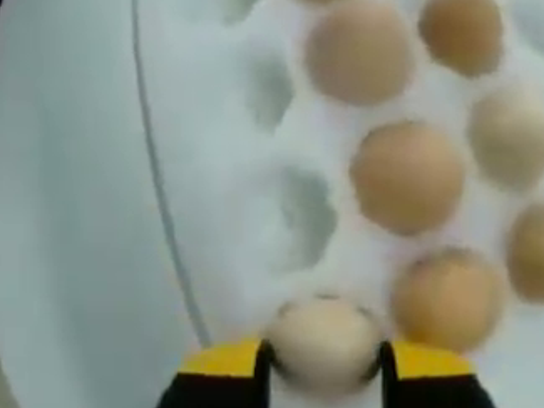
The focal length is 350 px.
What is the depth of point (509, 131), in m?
0.124
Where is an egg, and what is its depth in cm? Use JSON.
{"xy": [409, 174], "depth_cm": 12.0}
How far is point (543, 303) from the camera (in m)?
0.121
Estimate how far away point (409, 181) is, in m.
0.120
